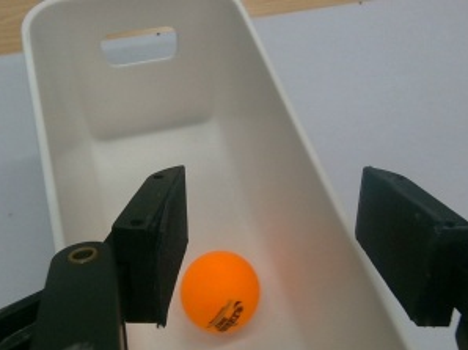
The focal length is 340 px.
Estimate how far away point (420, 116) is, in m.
0.28
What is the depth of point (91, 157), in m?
0.23
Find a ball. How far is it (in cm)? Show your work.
Pixel: (220, 291)
Endpoints: (220, 251), (220, 331)
Size in pixels = 331 - 251 = 80 px
Real size ≈ 4.1 cm
Depth = focal length · real size / size in pixels = 340 · 4.1 / 80 = 17.4 cm
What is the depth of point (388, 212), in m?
0.09
